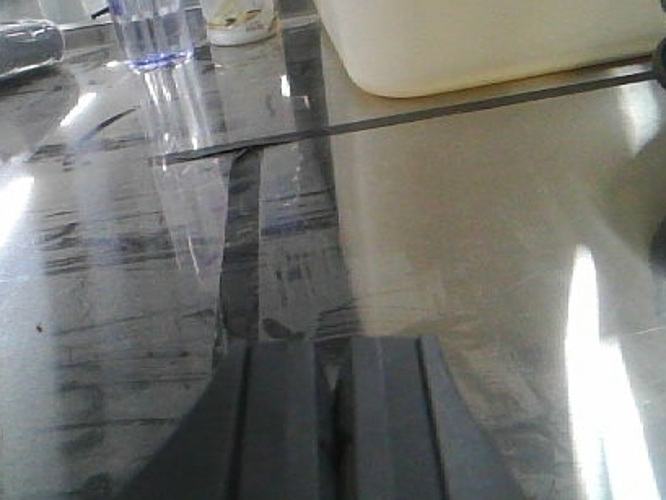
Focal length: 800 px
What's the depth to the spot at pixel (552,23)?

0.467 meters

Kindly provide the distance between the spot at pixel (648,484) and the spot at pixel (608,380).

0.040 meters

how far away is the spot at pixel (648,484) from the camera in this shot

0.203 meters

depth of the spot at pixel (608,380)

0.238 meters

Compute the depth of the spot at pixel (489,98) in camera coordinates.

0.469 meters

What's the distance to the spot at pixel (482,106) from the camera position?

0.457 meters

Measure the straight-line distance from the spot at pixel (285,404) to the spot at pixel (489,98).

0.402 meters

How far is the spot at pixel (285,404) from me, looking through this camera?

0.094 meters

